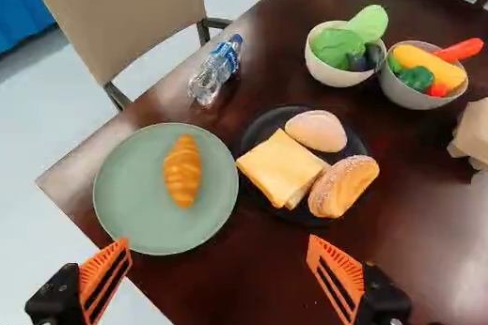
**Question:** Which of the green plate @ [135, 208] or the croissant would throw a shadow covering more area if both stood equally far from a single light?
**Answer:** the green plate

**Question:** Would a computed width ratio of the croissant over the green plate @ [135, 208] below one be a mistake?
**Answer:** no

